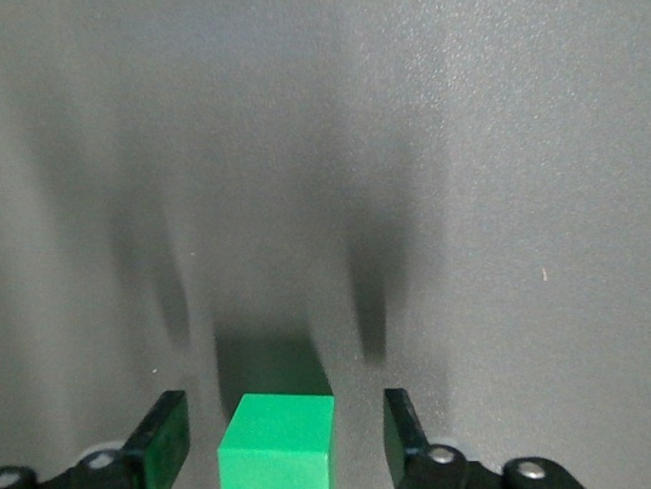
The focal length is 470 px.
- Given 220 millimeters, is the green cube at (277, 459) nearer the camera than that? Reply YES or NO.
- YES
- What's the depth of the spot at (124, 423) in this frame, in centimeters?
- 17.9 centimeters
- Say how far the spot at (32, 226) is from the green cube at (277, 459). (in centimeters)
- 11.8 centimeters
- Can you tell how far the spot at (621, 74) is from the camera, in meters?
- 0.143 meters
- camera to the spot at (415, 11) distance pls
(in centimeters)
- 14.3 centimeters
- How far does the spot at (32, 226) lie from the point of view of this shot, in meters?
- 0.165 meters
